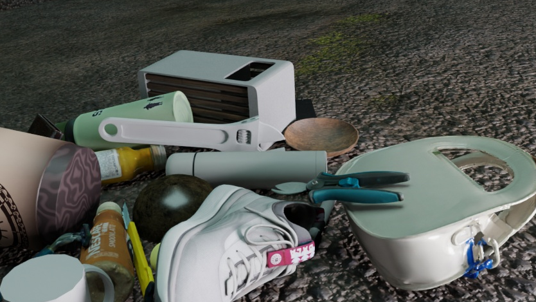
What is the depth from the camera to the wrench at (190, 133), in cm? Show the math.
Edges: (99, 133), (282, 133)
True size across the line of sight ≈ 26.8 cm
Size in pixels = 282 - 99 = 183 px
Focal length ≈ 590 px
Depth = focal length · true size / size in pixels = 590 · 26.8 / 183 = 86.4 cm
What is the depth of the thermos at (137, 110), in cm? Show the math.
Edges: (64, 138), (191, 108)
True size across the line of sight ≈ 20.8 cm
Size in pixels = √((191 - 64)² + (138 - 108)²) = 130 px
Depth = focal length · true size / size in pixels = 590 · 20.8 / 130 = 94.4 cm
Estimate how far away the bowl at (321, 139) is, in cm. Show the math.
Edges: (287, 126), (357, 144)
True size across the line of sight ≈ 11.1 cm
Size in pixels = √((357 - 287)² + (144 - 126)²) = 72 px
Depth = focal length · true size / size in pixels = 590 · 11.1 / 72 = 91.0 cm
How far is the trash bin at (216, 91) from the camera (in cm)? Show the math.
Edges: (138, 81), (295, 98)
True size across the line of sight ≈ 26.0 cm
Size in pixels = √((295 - 138)² + (98 - 81)²) = 158 px
Depth = focal length · true size / size in pixels = 590 · 26.0 / 158 = 97.1 cm
